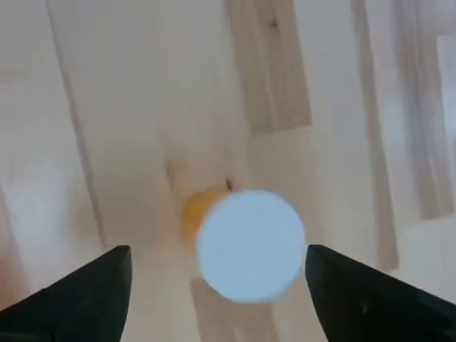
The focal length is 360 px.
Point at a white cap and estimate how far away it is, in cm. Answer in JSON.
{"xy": [253, 246], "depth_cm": 14.0}
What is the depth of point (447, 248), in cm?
22.9
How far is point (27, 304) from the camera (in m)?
0.069
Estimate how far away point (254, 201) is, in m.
0.138
